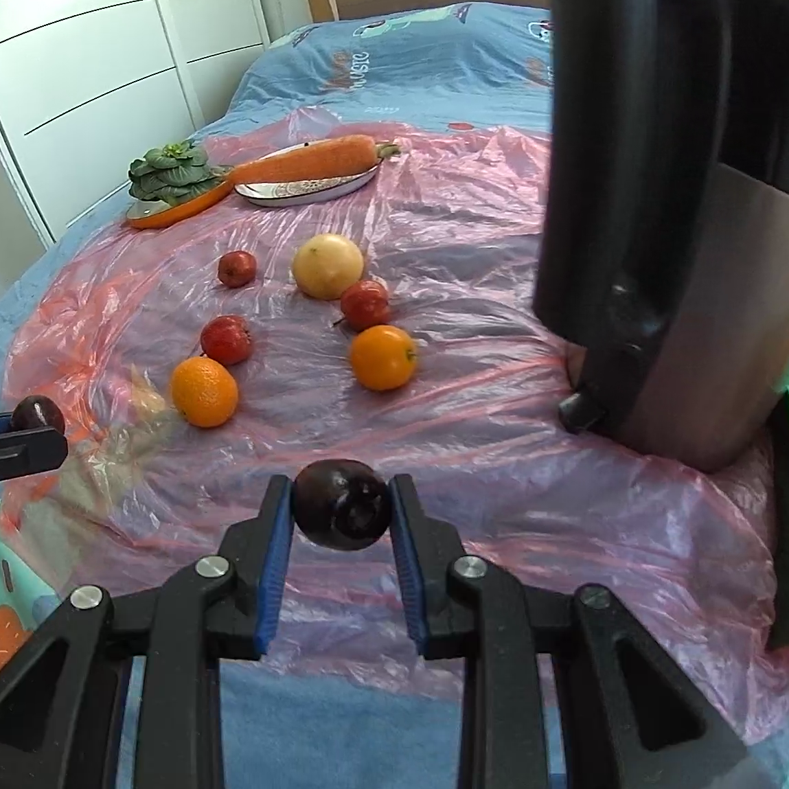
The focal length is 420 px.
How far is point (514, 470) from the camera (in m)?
0.182
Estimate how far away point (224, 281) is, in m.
0.342
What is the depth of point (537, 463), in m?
0.180
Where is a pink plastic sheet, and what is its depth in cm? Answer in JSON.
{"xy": [147, 491], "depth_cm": 22.5}
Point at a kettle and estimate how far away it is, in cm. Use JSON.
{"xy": [685, 336], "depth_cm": 13.0}
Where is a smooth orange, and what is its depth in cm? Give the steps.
Location: (384, 351)
Opposite edges: (352, 369), (415, 346)
Size in the image = sqrt((415 - 352)^2 + (369 - 346)^2) = 67 px
Real size: about 3.8 cm
Distance from the camera = focal length * real size / size in the image = 420 * 3.8 / 67 = 23.8 cm
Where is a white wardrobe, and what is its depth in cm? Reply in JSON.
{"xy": [90, 53], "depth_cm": 79.5}
